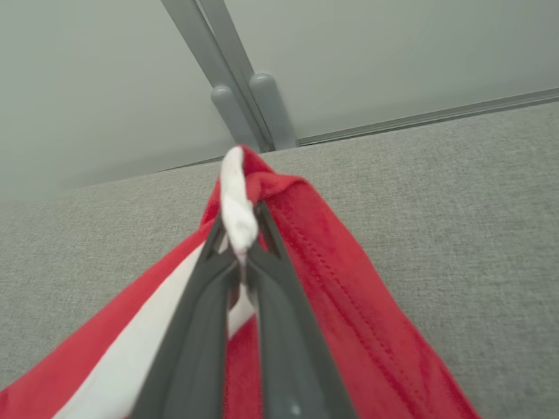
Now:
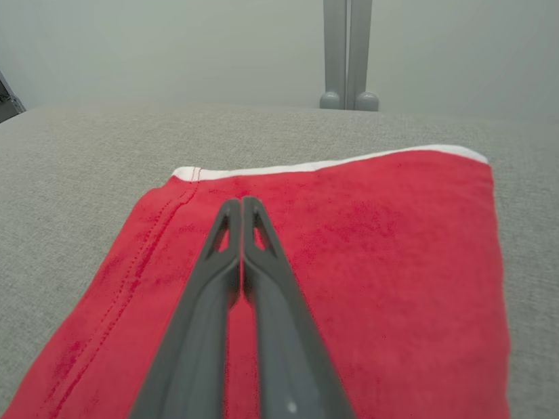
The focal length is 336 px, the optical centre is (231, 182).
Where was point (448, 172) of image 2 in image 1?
moved
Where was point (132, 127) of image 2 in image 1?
out of view
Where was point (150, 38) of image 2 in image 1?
out of view
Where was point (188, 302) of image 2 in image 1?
on the gripper
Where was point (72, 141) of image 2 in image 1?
out of view
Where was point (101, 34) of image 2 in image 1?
out of view
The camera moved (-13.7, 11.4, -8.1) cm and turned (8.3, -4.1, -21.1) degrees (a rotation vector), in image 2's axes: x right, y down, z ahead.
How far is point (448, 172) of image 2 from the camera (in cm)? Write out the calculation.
Same point in image 1: it moved, so can't triangulate
Depth: about 13.0 cm
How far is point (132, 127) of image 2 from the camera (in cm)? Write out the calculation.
Same point in image 1: out of view, so can't triangulate
Depth: about 37.2 cm
